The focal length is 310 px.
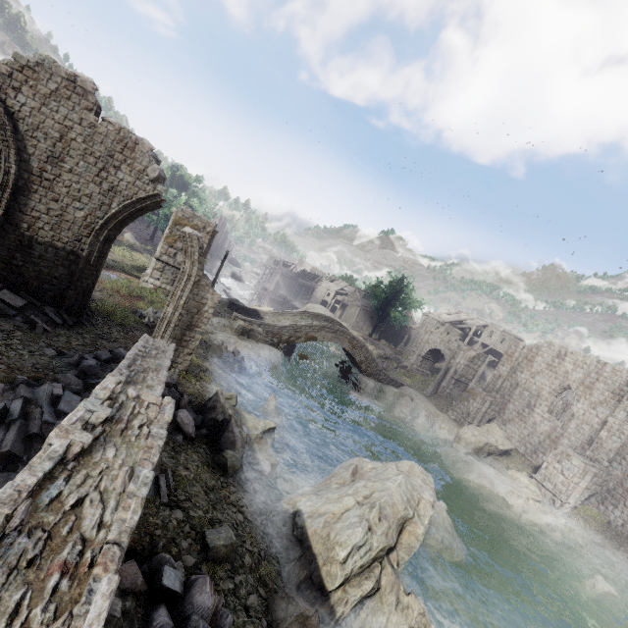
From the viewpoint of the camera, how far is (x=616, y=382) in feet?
75.4

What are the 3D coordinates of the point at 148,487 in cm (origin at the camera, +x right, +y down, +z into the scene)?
(-135, 141, 256)

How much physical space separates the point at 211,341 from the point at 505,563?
1892 cm

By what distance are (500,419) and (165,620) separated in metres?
32.2

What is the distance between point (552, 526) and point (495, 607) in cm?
963

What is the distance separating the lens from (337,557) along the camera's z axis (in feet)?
24.2

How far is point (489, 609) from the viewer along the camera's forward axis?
11.8 meters

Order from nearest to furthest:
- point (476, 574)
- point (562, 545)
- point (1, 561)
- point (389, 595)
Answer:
point (1, 561)
point (389, 595)
point (476, 574)
point (562, 545)

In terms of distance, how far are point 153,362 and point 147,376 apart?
1.21 meters

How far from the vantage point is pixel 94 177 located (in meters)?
10.5

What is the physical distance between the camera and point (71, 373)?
28.5 ft

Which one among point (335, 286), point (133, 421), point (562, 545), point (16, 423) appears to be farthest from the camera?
point (335, 286)

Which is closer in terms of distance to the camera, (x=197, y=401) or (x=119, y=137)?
(x=119, y=137)

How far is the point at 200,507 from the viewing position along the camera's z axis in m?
7.50

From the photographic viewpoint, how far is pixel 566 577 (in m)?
15.3

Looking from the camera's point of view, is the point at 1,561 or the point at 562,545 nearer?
the point at 1,561

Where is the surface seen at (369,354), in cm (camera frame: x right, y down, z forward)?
(558, 410, 3161)

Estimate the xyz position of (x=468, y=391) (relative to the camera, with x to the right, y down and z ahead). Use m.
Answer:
(14.93, 7.44, 30.34)

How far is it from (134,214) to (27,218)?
312cm

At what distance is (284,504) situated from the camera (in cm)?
978

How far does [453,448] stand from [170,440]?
22.4 meters

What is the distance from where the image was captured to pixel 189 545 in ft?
20.8

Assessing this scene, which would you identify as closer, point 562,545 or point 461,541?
point 461,541
